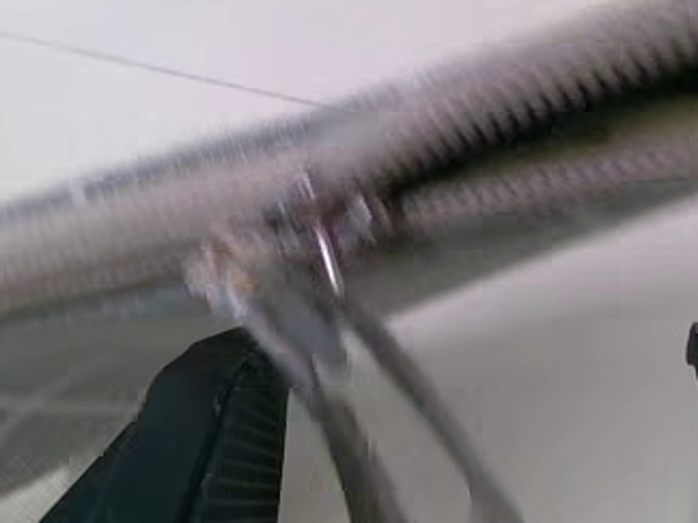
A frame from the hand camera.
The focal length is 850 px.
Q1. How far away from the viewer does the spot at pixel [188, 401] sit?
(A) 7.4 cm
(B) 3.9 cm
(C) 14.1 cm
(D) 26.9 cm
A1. A

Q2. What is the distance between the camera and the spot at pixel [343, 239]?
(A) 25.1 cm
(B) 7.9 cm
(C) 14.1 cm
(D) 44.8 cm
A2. B

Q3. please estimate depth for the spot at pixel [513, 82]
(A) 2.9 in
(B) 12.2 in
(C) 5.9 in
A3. A

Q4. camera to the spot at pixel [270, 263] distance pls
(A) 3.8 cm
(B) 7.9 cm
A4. B

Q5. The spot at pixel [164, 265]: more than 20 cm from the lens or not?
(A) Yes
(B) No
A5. B

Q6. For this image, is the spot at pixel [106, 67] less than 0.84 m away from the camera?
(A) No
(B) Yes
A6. B

